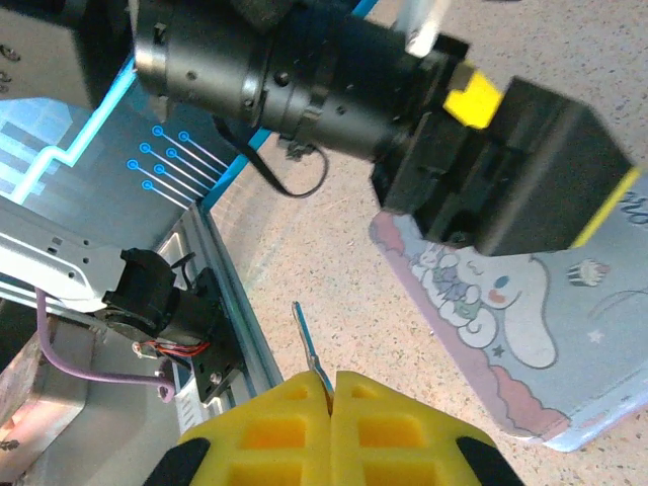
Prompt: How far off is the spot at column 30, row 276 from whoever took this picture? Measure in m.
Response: 0.355

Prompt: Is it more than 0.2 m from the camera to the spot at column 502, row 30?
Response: Yes.

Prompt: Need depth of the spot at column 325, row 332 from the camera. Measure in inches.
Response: 15.0

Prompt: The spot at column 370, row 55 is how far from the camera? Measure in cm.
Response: 15.2

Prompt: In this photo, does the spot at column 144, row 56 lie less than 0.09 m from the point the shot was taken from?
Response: No.

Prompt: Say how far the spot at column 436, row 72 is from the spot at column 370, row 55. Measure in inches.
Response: 1.1

